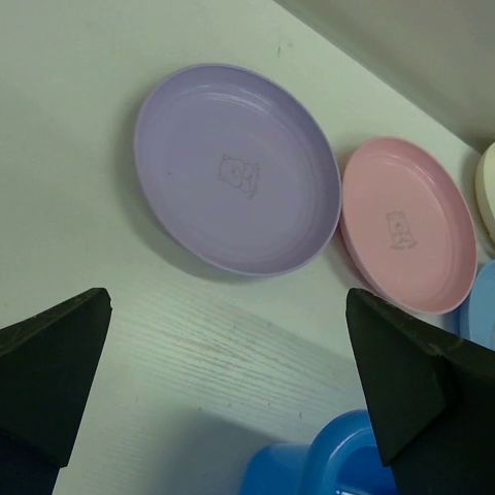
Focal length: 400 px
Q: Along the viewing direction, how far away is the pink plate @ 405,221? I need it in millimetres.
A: 451 millimetres
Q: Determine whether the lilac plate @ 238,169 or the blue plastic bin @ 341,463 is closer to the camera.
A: the blue plastic bin
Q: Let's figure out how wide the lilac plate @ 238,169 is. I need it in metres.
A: 0.195 metres
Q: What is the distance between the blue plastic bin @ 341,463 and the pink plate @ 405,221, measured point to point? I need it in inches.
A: 12.4 inches
